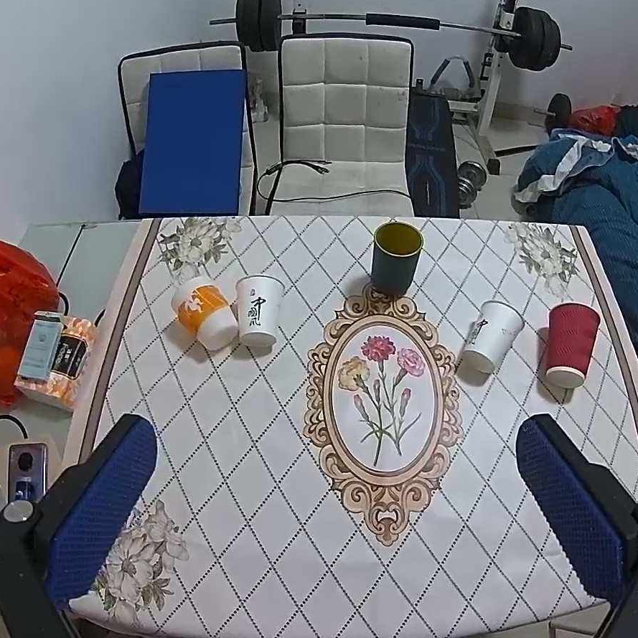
Operator: As the camera sees it, on which side, right or left, is the white cup near [257, 294] free to be touched without a sideways swipe also catching the dark green cup near [396, 249]?
Robot: left
Operator: Always grabbing the leftmost remaining item in view, which of the white cup near [257, 294] or the dark green cup near [396, 249] gets picked second?
Robot: the dark green cup
Operator: Which side should I shove the orange-and-white cup near [201, 307] from, left or right, so it slides out of the frame across the closer side edge?
Robot: right
Operator: Which side of centre would the orange-and-white cup near [201, 307] appear on in a copy of this photo wrongly mirrored left-to-right twice, right or left?
Robot: left
